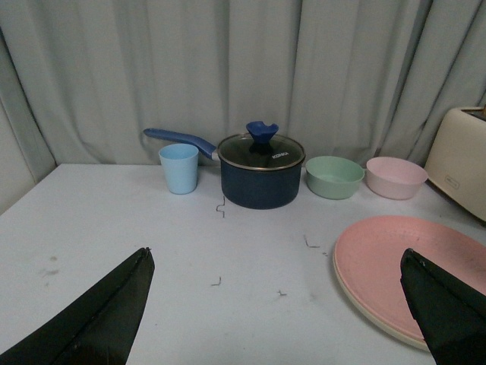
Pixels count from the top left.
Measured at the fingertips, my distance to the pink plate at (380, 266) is 39 centimetres.
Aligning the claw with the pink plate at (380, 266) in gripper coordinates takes 19 centimetres to the right and 25 centimetres down.
